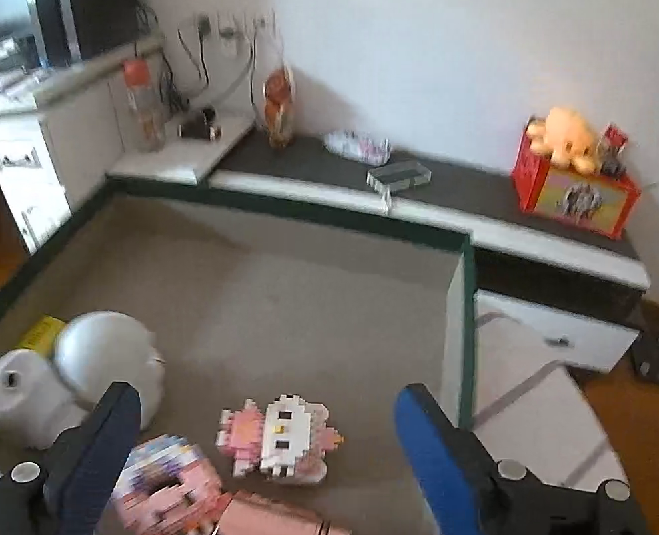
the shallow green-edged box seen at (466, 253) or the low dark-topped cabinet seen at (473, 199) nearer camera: shallow green-edged box
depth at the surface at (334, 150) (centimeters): 111.7
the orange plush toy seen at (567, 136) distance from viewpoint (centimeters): 83.0
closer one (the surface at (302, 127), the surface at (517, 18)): surface at (517, 18)
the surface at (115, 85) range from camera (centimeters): 90.5
